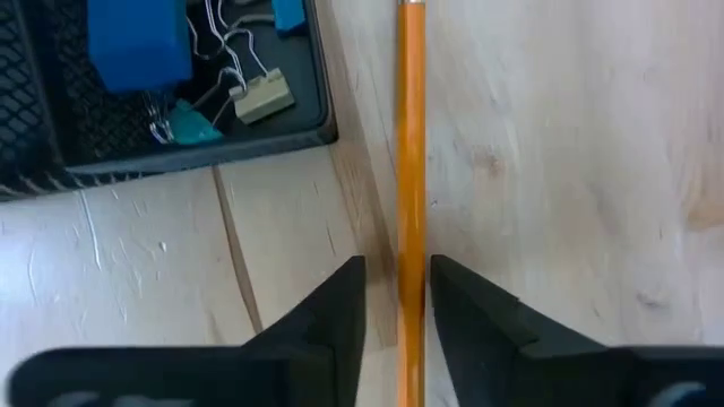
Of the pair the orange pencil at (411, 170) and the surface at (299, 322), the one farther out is the orange pencil at (411, 170).
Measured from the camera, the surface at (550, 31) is 10.6 cm away.
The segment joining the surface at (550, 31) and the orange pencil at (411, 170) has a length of 5.8 cm.
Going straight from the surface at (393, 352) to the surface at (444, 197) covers 5.1 cm.
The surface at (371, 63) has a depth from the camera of 10.6 cm.
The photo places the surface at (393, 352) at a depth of 11.4 cm.
